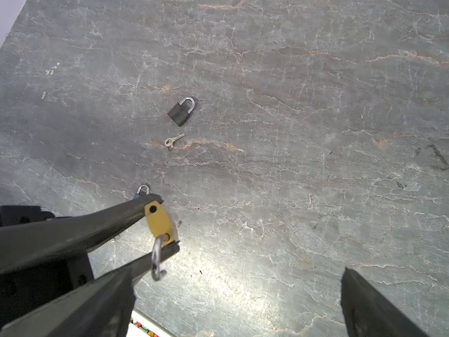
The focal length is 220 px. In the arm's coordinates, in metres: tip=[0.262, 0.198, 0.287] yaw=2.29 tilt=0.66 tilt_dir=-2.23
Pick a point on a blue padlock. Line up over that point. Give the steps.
Blue padlock: at (143, 186)
Spot straight below the gripper: (259, 220)
Error right in the image ≈ -0.207 m
Error up in the image ≈ 0.054 m
Image right, in the arm's axes = (cos(yaw), sin(yaw)) = (cos(2.29), sin(2.29)) = (-0.659, 0.752)
Image up, in the arm's axes = (-sin(yaw), cos(yaw)) = (-0.752, -0.659)
Move = error right × image right + error up × image up = -0.207 × (-0.659, 0.752) + 0.054 × (-0.752, -0.659) = (0.096, -0.191) m
Goal = tip + move = (0.262, 0.198) + (0.096, -0.191) = (0.358, 0.007) m
Length of the move = √(0.096² + (-0.191)²) = 0.214 m
Lined up before the move (within 0.02 m)? 0.214 ≥ 0.02, so no
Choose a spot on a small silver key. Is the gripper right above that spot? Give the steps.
Small silver key: at (172, 140)
Spot straight below the gripper: (259, 220)
Error right in the image ≈ -0.155 m
Error up in the image ≈ 0.131 m
Image right, in the arm's axes = (cos(yaw), sin(yaw)) = (cos(2.29), sin(2.29)) = (-0.659, 0.752)
Image up, in the arm's axes = (-sin(yaw), cos(yaw)) = (-0.752, -0.659)
Move = error right × image right + error up × image up = -0.155 × (-0.659, 0.752) + 0.131 × (-0.752, -0.659) = (0.004, -0.203) m
Goal = tip + move = (0.262, 0.198) + (0.004, -0.203) = (0.266, -0.005) m
Length of the move = √(0.004² + (-0.203)²) = 0.203 m
Lined up (within 0.02 m)? 0.203 ≥ 0.02, so no
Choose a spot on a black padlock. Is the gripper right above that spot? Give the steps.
Black padlock: at (178, 115)
Spot straight below the gripper: (259, 220)
Error right in the image ≈ -0.140 m
Error up in the image ≈ 0.171 m
Image right, in the arm's axes = (cos(yaw), sin(yaw)) = (cos(2.29), sin(2.29)) = (-0.659, 0.752)
Image up, in the arm's axes = (-sin(yaw), cos(yaw)) = (-0.752, -0.659)
Move = error right × image right + error up × image up = -0.140 × (-0.659, 0.752) + 0.171 × (-0.752, -0.659) = (-0.036, -0.218) m
Goal = tip + move = (0.262, 0.198) + (-0.036, -0.218) = (0.226, -0.020) m
Length of the move = √((-0.036)² + (-0.218)²) = 0.221 m
Lined up (within 0.02 m)? 0.221 ≥ 0.02, so no
